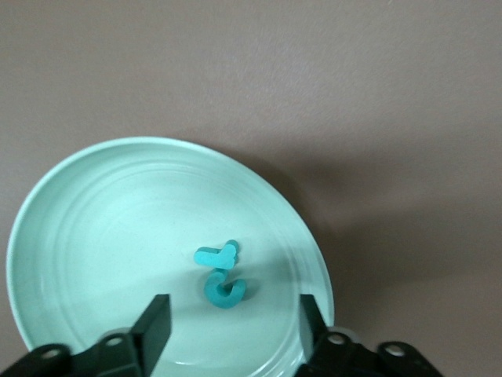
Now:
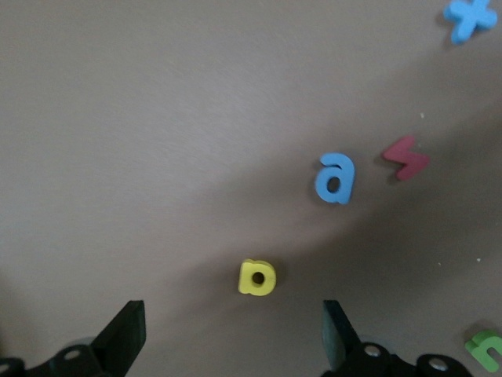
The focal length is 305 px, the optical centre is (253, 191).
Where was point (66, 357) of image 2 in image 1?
on the gripper
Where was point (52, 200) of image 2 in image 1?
[483, 113]
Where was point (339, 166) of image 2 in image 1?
out of view
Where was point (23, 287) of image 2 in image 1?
[393, 225]
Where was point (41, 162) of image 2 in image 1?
[489, 54]
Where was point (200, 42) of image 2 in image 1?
out of view
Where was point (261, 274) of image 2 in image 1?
out of view
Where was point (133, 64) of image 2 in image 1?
out of view
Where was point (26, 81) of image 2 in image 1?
out of view
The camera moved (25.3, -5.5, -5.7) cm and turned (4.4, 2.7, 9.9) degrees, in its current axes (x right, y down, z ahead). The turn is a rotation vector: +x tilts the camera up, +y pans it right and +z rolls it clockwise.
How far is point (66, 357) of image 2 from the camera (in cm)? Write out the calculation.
Match in image 1: it moves with the camera, so can't triangulate
Depth ≈ 10.1 cm
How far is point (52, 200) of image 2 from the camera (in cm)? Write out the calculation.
Match in image 1: (483, 113)
Lens distortion: small
Corrected for the turn = (483, 113) rotated by (-4.4, -2.7, -9.9) degrees = (443, 105)
Shift in x = 443 - 52 = 391 px
Pixels from centre = 443 - 253 = 190 px
Depth = (focal length * move right - pixels from centre * move ahead) / shift = (305 * 25.3 - 190 * (-5.7)) / 391 = (7716.5 - (-1083)) / 391 = 8799.5 / 391 = 22.5 cm
